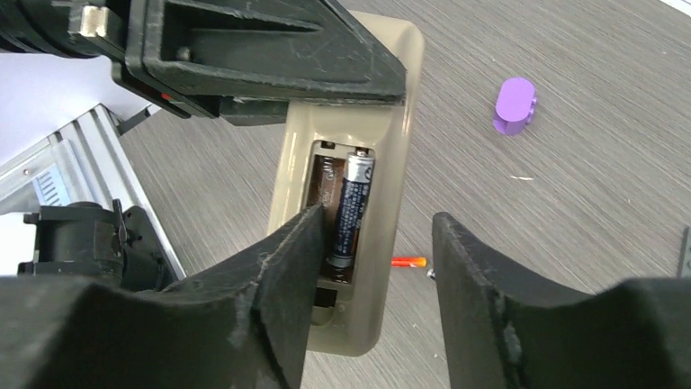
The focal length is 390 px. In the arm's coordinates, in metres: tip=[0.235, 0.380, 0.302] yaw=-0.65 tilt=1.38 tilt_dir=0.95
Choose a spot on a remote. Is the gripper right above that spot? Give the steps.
Remote: at (393, 174)
Where the gripper would land: (375, 218)
Error right in the image ≈ 0.008 m
Error up in the image ≈ 0.014 m
Image right, in the arm's axes = (cos(yaw), sin(yaw)) = (cos(-0.65), sin(-0.65)) = (0.796, -0.605)
Image up, in the arm's axes = (-sin(yaw), cos(yaw)) = (0.605, 0.796)
Move = error right × image right + error up × image up = 0.008 × (0.796, -0.605) + 0.014 × (0.605, 0.796) = (0.015, 0.006) m
Target = tip + move = (0.235, 0.380) + (0.015, 0.006) = (0.250, 0.386) m
Distance to move = √(0.015² + 0.006²) = 0.016 m
Lined up (within 0.02 m)? 0.016 < 0.02, so yes
